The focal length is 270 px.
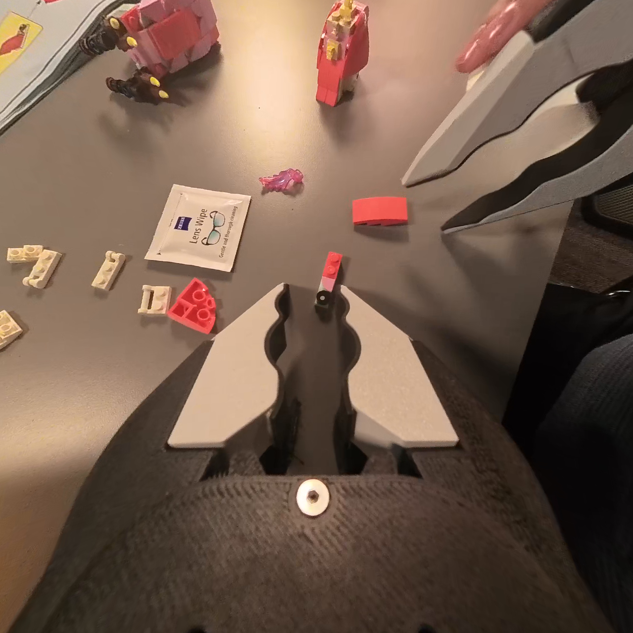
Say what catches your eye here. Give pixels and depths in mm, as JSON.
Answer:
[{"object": "red quarter-round plate", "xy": [193, 306], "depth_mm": 142}, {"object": "white wipe sachet", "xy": [198, 227], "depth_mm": 160}, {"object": "grey table", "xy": [103, 394], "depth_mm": 135}, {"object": "small built strip", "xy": [329, 281], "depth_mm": 149}]

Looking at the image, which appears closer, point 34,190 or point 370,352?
point 370,352

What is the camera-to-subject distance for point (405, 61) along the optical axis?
0.212 meters

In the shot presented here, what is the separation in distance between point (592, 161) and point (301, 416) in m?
0.174

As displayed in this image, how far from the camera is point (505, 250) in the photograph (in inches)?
6.57

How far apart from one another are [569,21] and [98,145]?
0.804ft

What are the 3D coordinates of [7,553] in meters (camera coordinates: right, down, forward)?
(-0.134, 0.102, 0.115)

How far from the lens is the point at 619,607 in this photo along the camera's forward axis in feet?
0.446

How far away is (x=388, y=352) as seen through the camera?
9.1cm

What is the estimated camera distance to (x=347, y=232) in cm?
16.6

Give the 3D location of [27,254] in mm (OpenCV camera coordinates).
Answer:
(-163, -35, 149)

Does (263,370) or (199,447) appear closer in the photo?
(199,447)

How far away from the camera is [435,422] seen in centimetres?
6.8

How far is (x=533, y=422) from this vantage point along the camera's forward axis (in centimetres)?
22.0

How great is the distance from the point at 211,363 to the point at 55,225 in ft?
0.525

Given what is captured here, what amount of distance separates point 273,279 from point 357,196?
8.0cm

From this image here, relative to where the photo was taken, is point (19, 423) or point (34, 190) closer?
point (19, 423)

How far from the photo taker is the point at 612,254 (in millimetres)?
934
